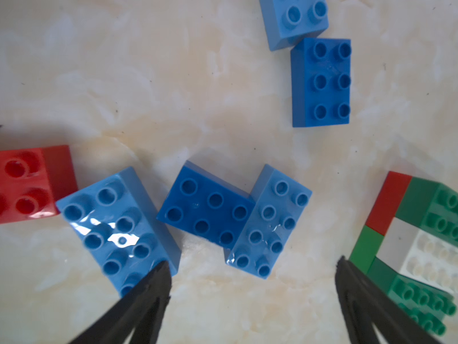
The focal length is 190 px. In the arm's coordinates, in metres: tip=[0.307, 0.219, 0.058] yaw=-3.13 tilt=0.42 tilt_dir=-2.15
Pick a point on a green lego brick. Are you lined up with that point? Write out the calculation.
Green lego brick: at (370, 239)
Spot straight below the gripper: (246, 249)
Gap right in the image ≈ 0.107 m
Gap up in the image ≈ -0.012 m (as if seen from straight overhead; perspective puts the point's pixel above the landing spot)
Image right, in the arm's axes = (cos(yaw), sin(yaw)) = (cos(-3.13), sin(-3.13)) = (-1.000, -0.012)
Image up, in the arm's axes = (-sin(yaw), cos(yaw)) = (0.012, -1.000)
Move = gap right × image right + gap up × image up = 0.107 × (-1.000, -0.012) + (-0.012) × (0.012, -1.000) = (-0.107, 0.011) m
New position = tip + move = (0.307, 0.219) + (-0.107, 0.011) = (0.200, 0.230) m
Length of the move = √((-0.107)² + 0.011²) = 0.108 m
Lined up (within 0.02 m)? 0.108 ≥ 0.02, so no
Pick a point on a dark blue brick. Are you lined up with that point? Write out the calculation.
Dark blue brick: at (321, 56)
Spot straight below the gripper: (246, 249)
Gap right in the image ≈ 0.046 m
Gap up in the image ≈ 0.110 m
Image right, in the arm's axes = (cos(yaw), sin(yaw)) = (cos(-3.13), sin(-3.13)) = (-1.000, -0.012)
Image up, in the arm's axes = (-sin(yaw), cos(yaw)) = (0.012, -1.000)
Move = gap right × image right + gap up × image up = 0.046 × (-1.000, -0.012) + 0.110 × (0.012, -1.000) = (-0.045, -0.111) m
New position = tip + move = (0.307, 0.219) + (-0.045, -0.111) = (0.262, 0.108) m
Length of the move = √((-0.045)² + (-0.111)²) = 0.120 m
Lined up (within 0.02 m)? 0.120 ≥ 0.02, so no
